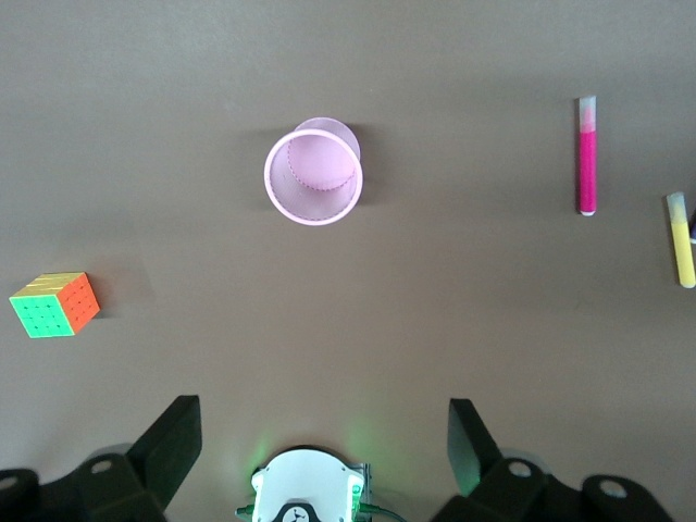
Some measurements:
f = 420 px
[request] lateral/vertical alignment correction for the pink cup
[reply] 1.3 in left and 5.5 in up should do it.
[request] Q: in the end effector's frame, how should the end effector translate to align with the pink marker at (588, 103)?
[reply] It needs 10.1 in right and 8.1 in up.
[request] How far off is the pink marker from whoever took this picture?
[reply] 17.1 in.
